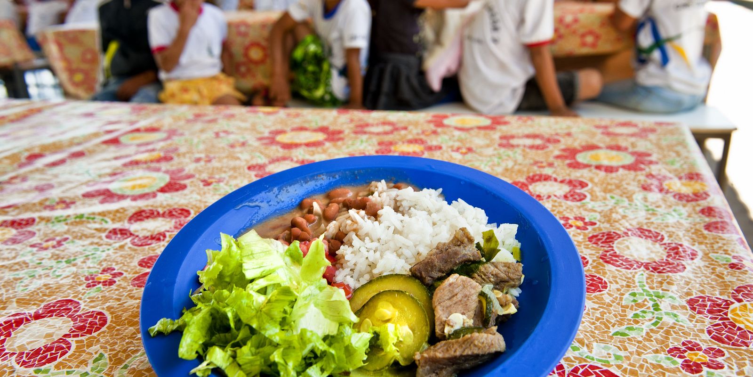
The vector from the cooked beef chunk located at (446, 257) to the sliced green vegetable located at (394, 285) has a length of 1.4 inches.
